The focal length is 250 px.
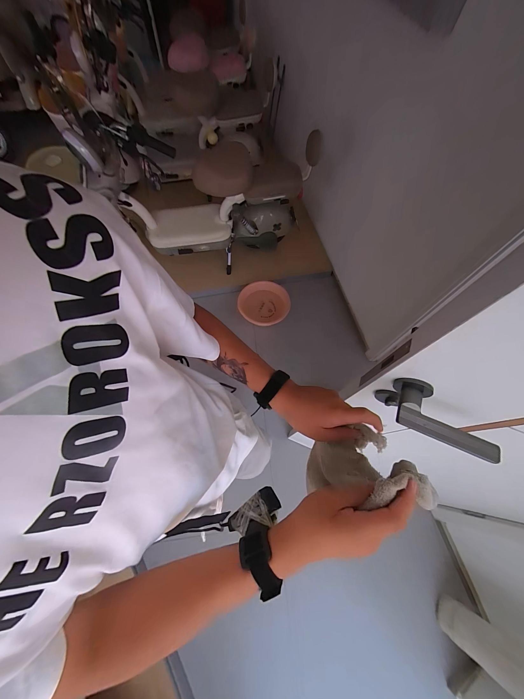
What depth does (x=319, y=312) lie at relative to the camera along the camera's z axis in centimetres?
199.3

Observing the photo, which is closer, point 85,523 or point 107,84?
point 85,523

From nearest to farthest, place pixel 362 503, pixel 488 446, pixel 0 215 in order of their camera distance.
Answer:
1. pixel 0 215
2. pixel 362 503
3. pixel 488 446

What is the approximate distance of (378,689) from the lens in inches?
45.38

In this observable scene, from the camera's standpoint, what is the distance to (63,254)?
0.431ft

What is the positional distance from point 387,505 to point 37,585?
11.39 inches

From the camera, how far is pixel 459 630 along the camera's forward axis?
102.1cm

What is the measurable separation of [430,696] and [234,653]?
951mm

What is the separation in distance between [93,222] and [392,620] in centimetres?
204.1

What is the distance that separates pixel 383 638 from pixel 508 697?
1.692ft

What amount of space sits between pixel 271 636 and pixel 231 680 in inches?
10.59

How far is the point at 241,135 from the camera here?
2.056 metres

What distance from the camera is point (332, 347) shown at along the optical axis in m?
2.042

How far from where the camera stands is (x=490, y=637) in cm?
93.3

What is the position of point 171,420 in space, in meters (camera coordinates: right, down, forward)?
(-0.092, 0.072, 0.249)

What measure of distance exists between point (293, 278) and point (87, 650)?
74.38 inches

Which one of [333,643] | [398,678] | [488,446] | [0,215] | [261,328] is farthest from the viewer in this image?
[261,328]

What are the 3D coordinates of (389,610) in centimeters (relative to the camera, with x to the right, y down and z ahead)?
(68.5, 140.2, 132.0)

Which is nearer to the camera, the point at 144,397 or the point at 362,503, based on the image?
the point at 144,397

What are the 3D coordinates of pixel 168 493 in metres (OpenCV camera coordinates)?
(-0.099, 0.152, 0.260)

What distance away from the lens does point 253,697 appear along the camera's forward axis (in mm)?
1208

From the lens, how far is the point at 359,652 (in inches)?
50.51

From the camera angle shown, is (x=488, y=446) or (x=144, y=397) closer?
(x=144, y=397)
